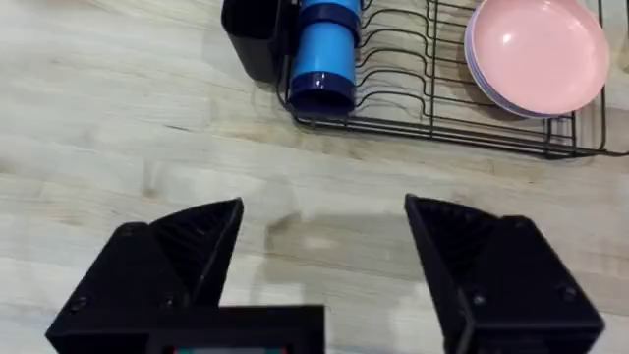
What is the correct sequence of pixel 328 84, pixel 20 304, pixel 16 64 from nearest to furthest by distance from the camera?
pixel 328 84 → pixel 20 304 → pixel 16 64

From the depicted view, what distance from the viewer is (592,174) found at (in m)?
0.478

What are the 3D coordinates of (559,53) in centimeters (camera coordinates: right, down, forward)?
(31.1, -15.3, 46.4)

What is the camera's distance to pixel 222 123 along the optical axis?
0.453m

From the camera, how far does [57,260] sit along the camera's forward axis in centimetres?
40.9

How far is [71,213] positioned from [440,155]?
1.493ft

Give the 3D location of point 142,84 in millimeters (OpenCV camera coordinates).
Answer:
(-222, -111, 454)

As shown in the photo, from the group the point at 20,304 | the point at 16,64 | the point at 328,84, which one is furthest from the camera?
the point at 16,64

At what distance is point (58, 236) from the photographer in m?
0.414

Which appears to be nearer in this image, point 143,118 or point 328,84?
point 328,84

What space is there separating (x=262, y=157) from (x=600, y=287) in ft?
1.486

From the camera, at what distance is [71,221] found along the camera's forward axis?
1.371 feet

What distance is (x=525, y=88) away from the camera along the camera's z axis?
45.2 cm

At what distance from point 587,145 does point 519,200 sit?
12.9 cm

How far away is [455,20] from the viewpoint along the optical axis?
1.657 feet

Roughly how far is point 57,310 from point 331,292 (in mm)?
307

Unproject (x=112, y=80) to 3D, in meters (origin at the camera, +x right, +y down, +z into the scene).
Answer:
(-0.260, -0.116, 0.452)

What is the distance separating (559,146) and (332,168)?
296 millimetres

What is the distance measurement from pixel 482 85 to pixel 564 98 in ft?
0.357

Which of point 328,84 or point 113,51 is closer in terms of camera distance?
point 328,84

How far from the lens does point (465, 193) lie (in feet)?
1.508

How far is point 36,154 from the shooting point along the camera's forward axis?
429 millimetres
